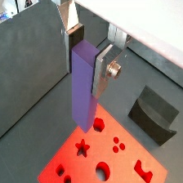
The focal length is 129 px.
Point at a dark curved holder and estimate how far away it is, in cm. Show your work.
Location: (155, 113)
Edge pixels: (142, 129), (167, 102)
Apparent size = sqrt((167 - 142)^2 + (129 - 102)^2) = 37 px
Real size ≈ 11.5 cm
Distance from the camera = focal length * real size / apparent size = 129 * 11.5 / 37 = 40.1 cm
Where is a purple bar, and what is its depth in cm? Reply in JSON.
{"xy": [84, 87], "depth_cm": 15.2}
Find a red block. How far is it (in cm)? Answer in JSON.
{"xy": [106, 165], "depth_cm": 32.4}
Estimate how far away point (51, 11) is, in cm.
44.3
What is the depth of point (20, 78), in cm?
40.3
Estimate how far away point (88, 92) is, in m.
0.15
